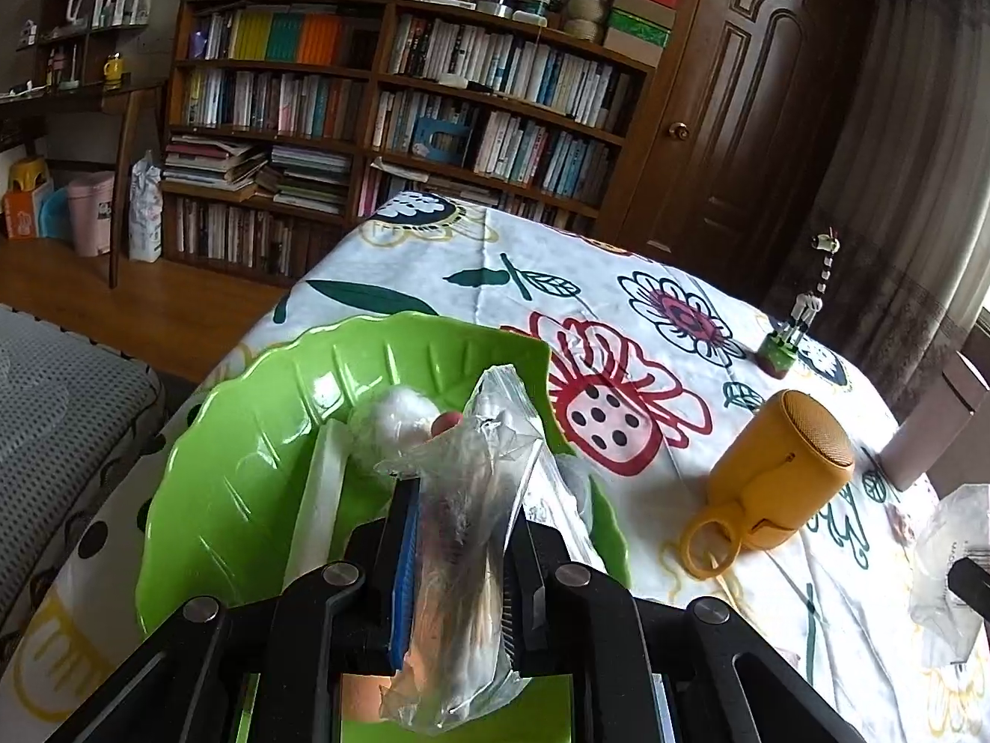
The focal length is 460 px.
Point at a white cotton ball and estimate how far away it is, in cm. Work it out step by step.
Location: (390, 424)
Opposite edges: (351, 446), (431, 401)
Size in pixels = sqrt((431 - 351)^2 + (446 - 401)^2) = 92 px
Physical size ≈ 4.1 cm
Distance from the camera = focal length * physical size / size in pixels = 460 * 4.1 / 92 = 20.5 cm
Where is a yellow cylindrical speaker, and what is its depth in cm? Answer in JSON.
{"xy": [789, 461], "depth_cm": 18.5}
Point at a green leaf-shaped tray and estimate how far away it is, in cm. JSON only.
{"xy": [224, 505], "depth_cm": 15.6}
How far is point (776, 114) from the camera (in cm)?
122.5
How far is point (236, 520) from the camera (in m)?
0.16
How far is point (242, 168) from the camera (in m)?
1.41
